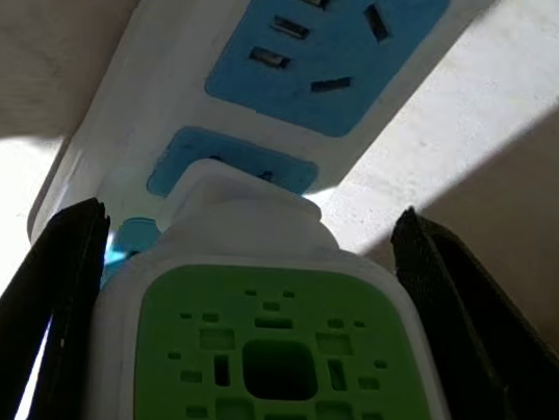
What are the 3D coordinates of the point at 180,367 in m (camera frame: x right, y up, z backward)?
(-0.012, -0.019, -0.080)

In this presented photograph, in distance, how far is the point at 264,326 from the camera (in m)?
0.087

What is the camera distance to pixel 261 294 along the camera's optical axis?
0.090 metres

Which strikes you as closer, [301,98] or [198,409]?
[198,409]

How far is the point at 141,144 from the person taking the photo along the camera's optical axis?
0.418 feet

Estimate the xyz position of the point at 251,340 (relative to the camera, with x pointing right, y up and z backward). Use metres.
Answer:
(-0.004, -0.016, -0.084)

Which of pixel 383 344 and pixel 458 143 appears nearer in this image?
pixel 383 344

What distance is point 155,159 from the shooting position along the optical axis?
13.0cm

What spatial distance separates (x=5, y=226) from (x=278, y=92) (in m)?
0.089

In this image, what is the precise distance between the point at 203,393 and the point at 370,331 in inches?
0.94

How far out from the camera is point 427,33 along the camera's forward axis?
0.131m

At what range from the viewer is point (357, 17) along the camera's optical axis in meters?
0.122

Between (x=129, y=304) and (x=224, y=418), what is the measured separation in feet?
0.065

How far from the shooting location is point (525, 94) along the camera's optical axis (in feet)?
0.618

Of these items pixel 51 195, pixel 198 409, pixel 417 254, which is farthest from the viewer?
pixel 51 195

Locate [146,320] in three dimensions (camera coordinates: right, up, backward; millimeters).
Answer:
(-17, -14, -84)

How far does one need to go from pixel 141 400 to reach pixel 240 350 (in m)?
0.014

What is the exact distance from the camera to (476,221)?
0.733ft

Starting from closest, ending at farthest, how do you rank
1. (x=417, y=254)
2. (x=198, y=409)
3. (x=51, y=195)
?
(x=198, y=409)
(x=417, y=254)
(x=51, y=195)

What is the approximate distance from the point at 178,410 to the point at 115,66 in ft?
0.287

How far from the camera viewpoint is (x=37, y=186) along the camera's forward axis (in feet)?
0.544

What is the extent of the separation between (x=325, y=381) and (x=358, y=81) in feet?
0.224

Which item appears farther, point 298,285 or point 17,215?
point 17,215
